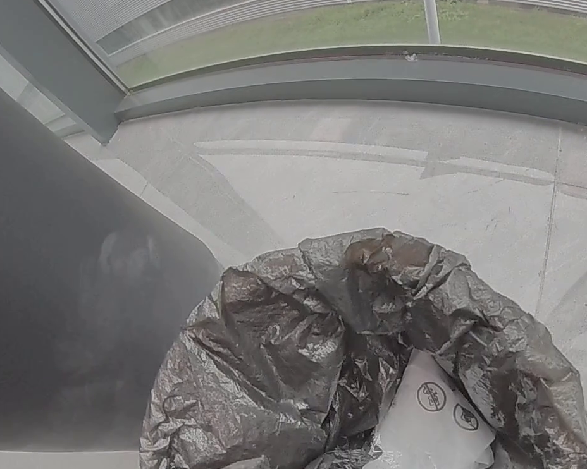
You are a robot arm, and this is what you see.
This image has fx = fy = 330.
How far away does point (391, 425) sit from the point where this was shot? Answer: ~204 millimetres.
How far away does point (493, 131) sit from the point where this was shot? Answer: ~415 millimetres.
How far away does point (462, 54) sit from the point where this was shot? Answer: ~454 millimetres.
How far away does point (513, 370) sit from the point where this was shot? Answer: ~115 millimetres.
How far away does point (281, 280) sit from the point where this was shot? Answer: ~166 millimetres.
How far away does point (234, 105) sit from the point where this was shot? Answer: ~726 millimetres.
